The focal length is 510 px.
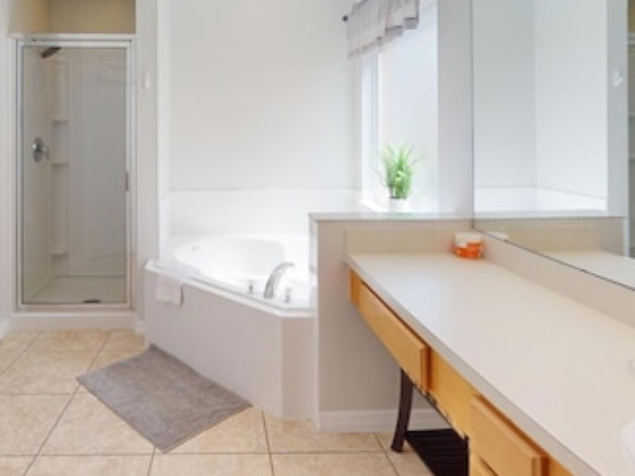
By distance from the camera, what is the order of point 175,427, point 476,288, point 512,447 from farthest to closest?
point 175,427 > point 476,288 > point 512,447

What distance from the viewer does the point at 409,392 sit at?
215 centimetres

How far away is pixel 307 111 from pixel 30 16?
2.11 metres

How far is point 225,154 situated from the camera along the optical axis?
3.68 m

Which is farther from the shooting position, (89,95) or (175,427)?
(89,95)

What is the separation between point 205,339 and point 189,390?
0.26 metres

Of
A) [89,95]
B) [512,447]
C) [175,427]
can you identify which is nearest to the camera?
[512,447]

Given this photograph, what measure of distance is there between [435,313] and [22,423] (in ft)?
5.97

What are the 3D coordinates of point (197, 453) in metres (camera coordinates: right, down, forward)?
(-0.48, 0.84, 2.01)

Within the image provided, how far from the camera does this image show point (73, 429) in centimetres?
208

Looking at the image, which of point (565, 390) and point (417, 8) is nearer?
point (565, 390)

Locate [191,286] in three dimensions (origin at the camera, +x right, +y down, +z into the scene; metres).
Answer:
(-0.68, 0.25, 2.65)

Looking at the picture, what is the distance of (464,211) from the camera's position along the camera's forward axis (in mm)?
2321

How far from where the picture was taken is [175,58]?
11.6ft

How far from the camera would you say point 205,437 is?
6.95 feet

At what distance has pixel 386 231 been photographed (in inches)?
85.5

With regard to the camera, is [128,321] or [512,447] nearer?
[512,447]

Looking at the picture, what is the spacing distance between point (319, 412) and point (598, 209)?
1310 mm

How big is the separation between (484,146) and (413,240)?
462mm

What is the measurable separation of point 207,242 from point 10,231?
1293 millimetres

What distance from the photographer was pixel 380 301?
5.77ft

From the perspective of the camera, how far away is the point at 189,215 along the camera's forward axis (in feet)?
12.0

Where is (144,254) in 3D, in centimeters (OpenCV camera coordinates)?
(-109, 10, 304)
